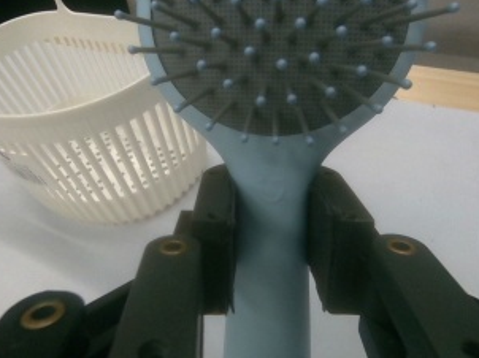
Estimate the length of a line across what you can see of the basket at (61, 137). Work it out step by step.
Physical span ≈ 18.3 cm
Opposite edges: (0, 26), (175, 200)
Span in pixels = √((175 - 0)² + (200 - 26)²) = 247 px
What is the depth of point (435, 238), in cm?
20.7
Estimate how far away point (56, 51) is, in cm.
27.6
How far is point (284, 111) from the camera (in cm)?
8.1
